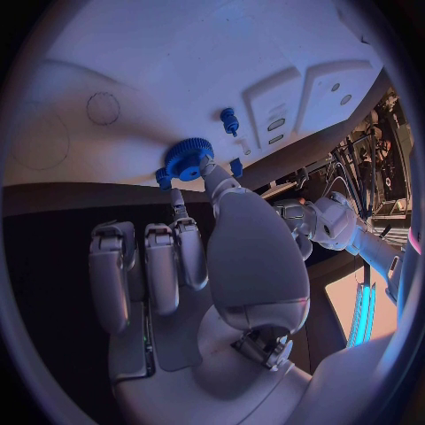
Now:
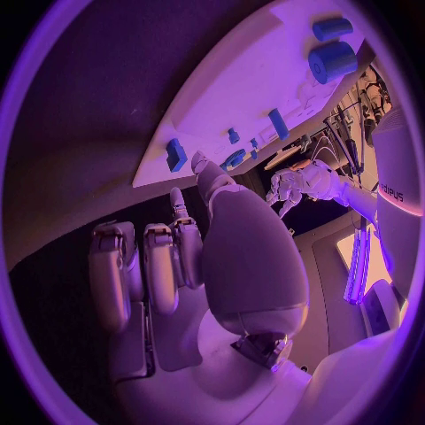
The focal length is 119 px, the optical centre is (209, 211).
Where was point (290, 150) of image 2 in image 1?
[284, 185]
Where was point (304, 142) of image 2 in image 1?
[300, 179]
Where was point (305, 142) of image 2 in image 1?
[301, 179]
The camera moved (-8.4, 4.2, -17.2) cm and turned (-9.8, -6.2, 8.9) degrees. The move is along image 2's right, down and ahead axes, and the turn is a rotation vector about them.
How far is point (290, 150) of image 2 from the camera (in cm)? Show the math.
Match in image 1: (284, 185)
Lens distortion: too large to triangulate
Depth by eye ≈ 129.4 cm
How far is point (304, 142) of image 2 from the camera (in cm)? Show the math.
Match in image 1: (300, 179)
Lens distortion: too large to triangulate
Depth by eye ≈ 105.2 cm
